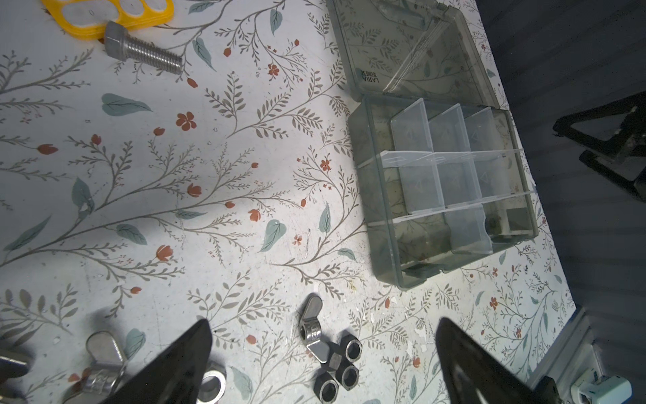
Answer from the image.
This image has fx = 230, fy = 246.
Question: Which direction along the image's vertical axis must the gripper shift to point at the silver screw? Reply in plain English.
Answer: Looks like up.

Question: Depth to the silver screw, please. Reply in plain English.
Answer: Roughly 19.1 cm from the viewpoint.

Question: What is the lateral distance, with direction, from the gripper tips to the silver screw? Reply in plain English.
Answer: 14.9 cm to the left.

